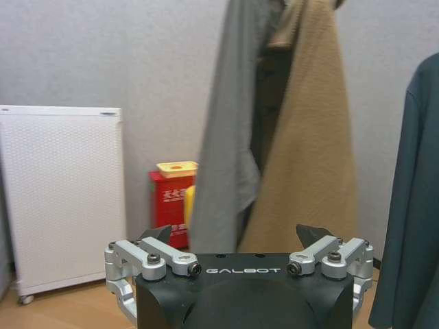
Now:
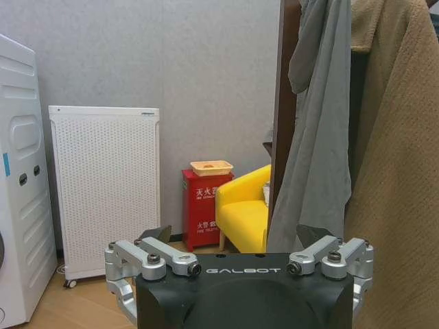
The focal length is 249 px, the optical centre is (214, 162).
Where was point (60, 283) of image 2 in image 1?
[14, 300]
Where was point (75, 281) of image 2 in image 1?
[31, 296]
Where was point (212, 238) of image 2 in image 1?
[182, 241]
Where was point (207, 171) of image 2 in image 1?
[175, 172]
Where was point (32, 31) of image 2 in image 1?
out of view
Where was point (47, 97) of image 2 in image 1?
out of view
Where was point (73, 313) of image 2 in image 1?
out of view
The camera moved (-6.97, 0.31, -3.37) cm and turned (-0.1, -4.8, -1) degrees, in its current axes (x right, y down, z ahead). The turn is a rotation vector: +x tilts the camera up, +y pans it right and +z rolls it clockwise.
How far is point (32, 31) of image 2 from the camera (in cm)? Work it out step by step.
In image 1: out of view, so can't triangulate
Depth ≈ 122.3 cm
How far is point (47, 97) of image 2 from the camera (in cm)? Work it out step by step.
In image 1: out of view, so can't triangulate
Depth ≈ 129.8 cm
